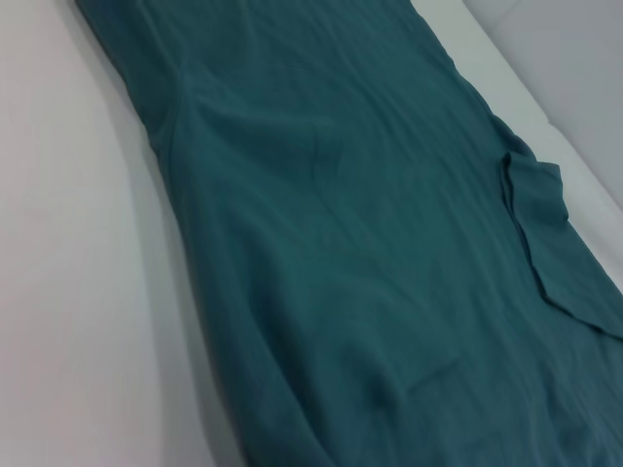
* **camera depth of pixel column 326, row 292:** 26.2 centimeters
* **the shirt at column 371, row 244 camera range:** 32.6 centimeters
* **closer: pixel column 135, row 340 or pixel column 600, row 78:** pixel column 135, row 340
